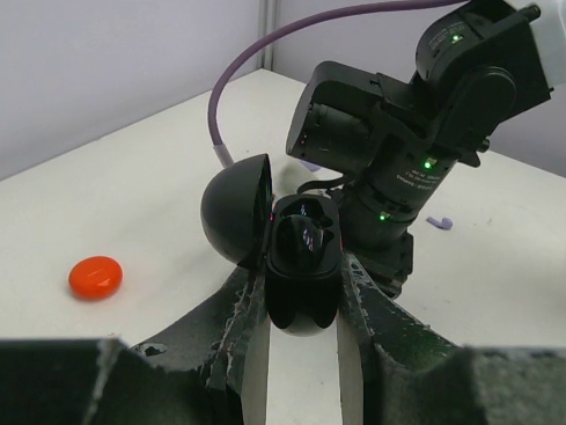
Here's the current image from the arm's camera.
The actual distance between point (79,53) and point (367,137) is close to 49.2 cm.
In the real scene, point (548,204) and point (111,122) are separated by 66.9 cm, point to point.
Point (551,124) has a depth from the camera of 71.7 cm.
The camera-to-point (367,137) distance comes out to 30.3 cm.
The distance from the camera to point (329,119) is 29.6 cm.
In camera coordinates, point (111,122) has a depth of 71.6 cm.
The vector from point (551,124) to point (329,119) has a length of 59.3 cm.
